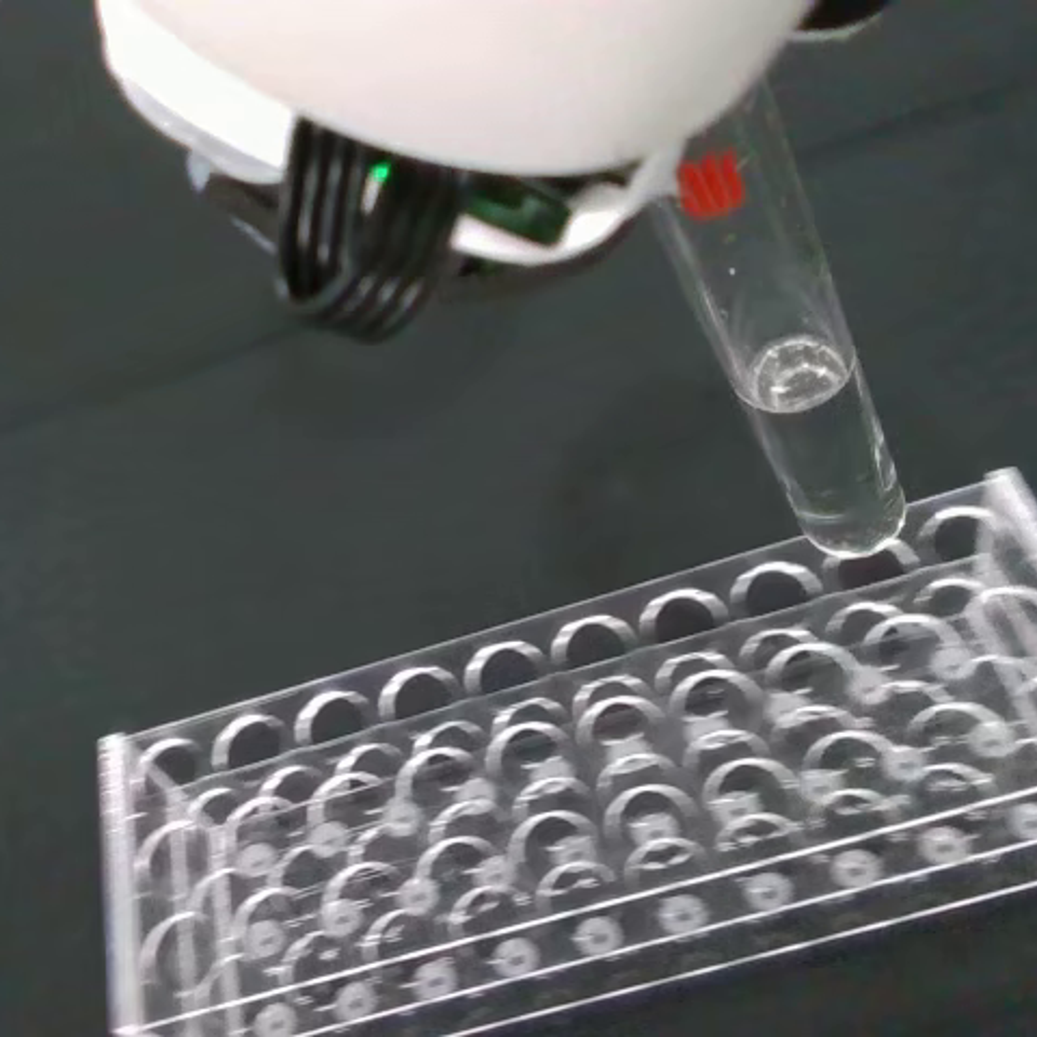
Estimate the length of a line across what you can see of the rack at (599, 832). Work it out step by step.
True size ≈ 10.9 cm
Edges: (541, 617), (647, 988)
Apparent size = √((647 - 541)² + (988 - 617)²) = 386 px
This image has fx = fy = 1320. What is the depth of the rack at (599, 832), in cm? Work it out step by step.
Distance = focal length · true size / apparent size = 1320 · 10.9 / 386 = 37.3 cm
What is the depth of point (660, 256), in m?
0.503
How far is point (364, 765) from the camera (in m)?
0.396
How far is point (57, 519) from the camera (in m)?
0.512
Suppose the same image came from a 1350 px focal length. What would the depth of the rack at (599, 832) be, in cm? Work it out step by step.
Distance = focal length · true size / apparent size = 1350 · 10.9 / 386 = 38.1 cm
